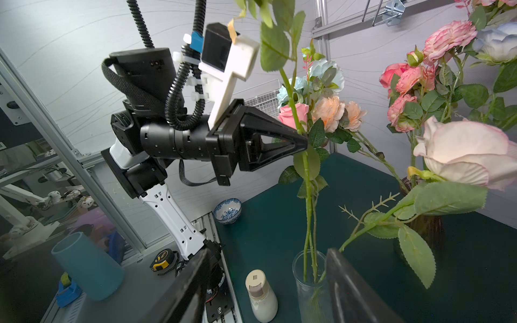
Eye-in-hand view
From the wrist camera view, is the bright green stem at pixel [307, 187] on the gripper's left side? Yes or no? no
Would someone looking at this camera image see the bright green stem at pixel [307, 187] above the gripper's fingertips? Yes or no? yes
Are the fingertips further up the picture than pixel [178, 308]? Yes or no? yes
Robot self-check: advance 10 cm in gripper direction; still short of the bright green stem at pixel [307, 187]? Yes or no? yes
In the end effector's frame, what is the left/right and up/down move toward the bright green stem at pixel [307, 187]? right 7.0 cm, down 9.0 cm
